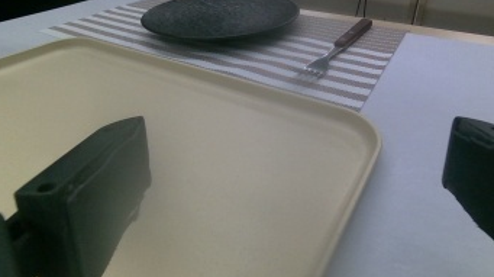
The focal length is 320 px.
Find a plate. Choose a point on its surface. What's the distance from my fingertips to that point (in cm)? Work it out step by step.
Where the fingertips would meet: pixel (292, 125), depth ≈ 11.2 cm
Plate: pixel (219, 16), depth ≈ 45.0 cm
Ahead = object depth - fingertip depth = 45.0 - 11.2 = 33.8 cm
Right of the fingertips ≈ -7.7 cm
Down from the fingertips ≈ -13.5 cm
Straight-line distance = √(ahead² + right² + down²) = √(33.8² + (-7.7)² + (-13.5)²) = 37.2 cm
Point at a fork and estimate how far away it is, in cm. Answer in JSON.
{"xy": [317, 67], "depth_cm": 31.9}
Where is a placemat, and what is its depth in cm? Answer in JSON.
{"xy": [267, 60], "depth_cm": 33.8}
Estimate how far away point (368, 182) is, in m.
0.188
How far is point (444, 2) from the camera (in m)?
1.338
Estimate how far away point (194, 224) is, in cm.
16.1
